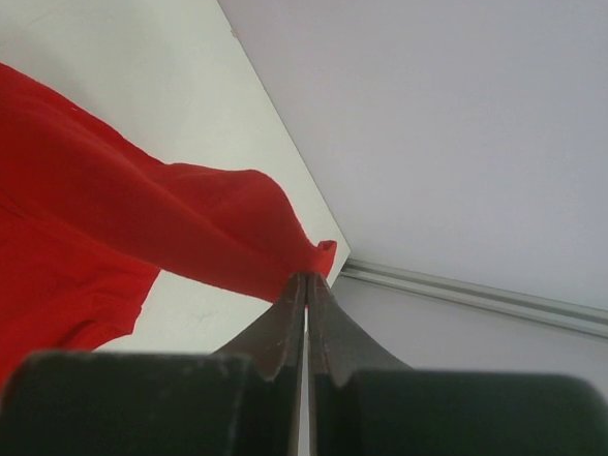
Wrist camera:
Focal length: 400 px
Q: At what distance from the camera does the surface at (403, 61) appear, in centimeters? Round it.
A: The camera is 37 cm from the surface at (403, 61).
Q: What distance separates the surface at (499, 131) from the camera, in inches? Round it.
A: 15 in or so.
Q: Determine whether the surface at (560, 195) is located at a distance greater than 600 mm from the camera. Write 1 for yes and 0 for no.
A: 0
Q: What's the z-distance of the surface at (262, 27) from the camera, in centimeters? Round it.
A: 42 cm, roughly.
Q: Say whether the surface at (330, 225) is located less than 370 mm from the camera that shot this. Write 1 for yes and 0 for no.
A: 0
